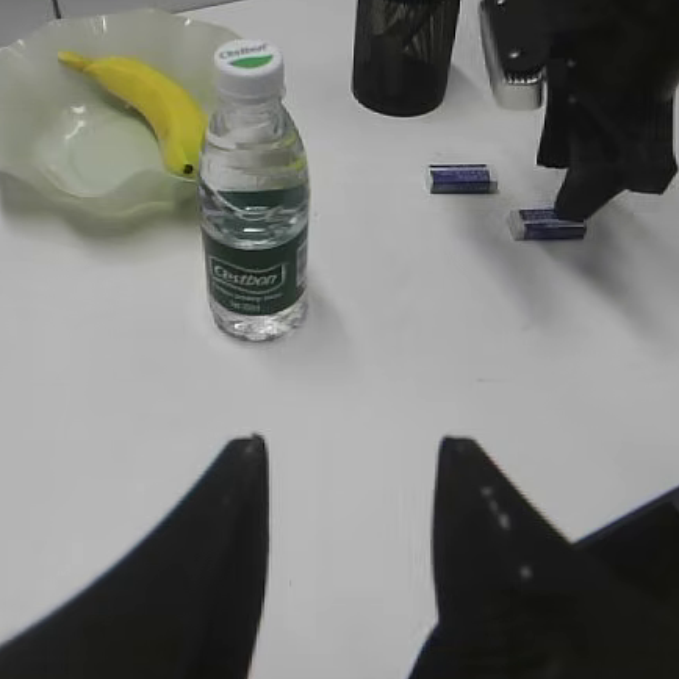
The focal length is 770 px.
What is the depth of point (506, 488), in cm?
10.0
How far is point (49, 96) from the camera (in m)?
0.56
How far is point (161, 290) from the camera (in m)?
0.47
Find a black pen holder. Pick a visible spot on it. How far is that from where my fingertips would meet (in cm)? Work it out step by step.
Where the fingertips would meet: at (351, 511), depth ~ 12.0 cm
Black pen holder: at (404, 33), depth ~ 56.3 cm
Ahead = object depth - fingertip depth = 56.3 - 12.0 = 44.3 cm
Right of the fingertips ~ 4.9 cm
Down from the fingertips ~ -21.8 cm
Total distance = sqrt(ahead**2 + right**2 + down**2) = sqrt(44.3**2 + 4.9**2 + (-21.8)**2) = 49.6 cm
